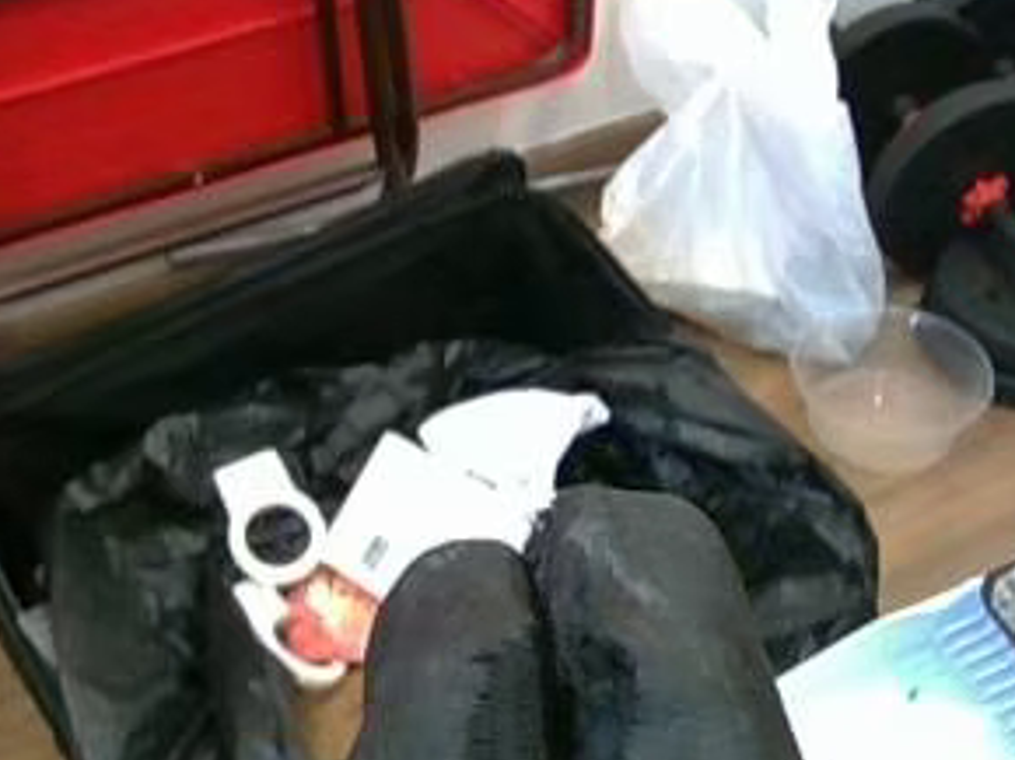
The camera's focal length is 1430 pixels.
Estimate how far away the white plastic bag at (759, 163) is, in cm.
129.9
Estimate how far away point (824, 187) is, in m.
1.288
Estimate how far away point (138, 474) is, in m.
0.947
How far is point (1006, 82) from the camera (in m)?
1.317
